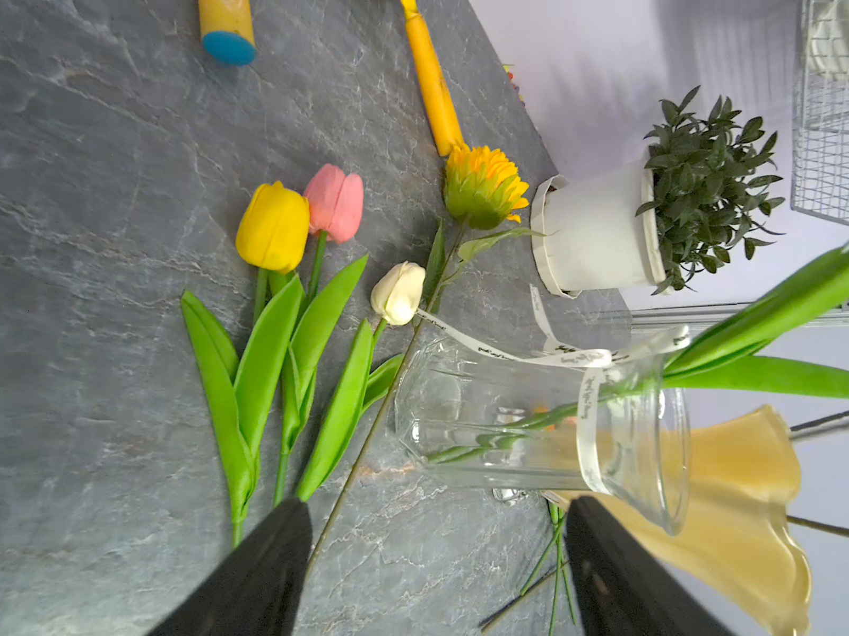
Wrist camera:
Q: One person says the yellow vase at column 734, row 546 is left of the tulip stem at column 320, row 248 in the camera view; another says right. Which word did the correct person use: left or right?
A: Right
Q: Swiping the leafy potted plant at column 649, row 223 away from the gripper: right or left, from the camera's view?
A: Right
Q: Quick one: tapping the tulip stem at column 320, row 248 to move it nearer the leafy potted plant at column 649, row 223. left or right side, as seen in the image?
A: Left
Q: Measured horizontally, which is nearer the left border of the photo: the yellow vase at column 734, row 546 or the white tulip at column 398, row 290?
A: The white tulip
